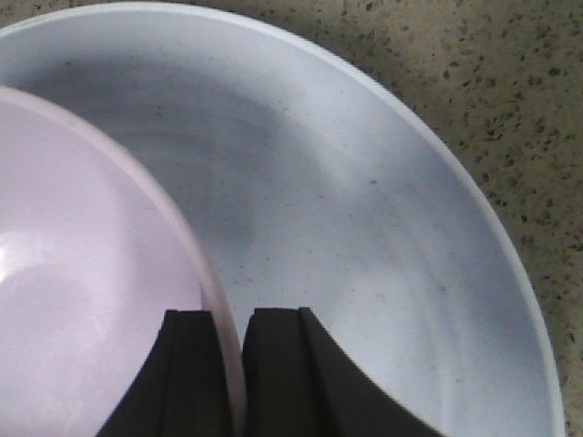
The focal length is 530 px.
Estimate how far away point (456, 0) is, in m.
0.167
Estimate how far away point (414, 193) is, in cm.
15.1
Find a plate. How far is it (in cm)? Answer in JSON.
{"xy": [325, 202], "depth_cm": 16.3}
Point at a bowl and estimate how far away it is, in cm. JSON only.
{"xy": [44, 254], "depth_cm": 16.5}
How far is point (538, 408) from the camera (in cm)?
13.5
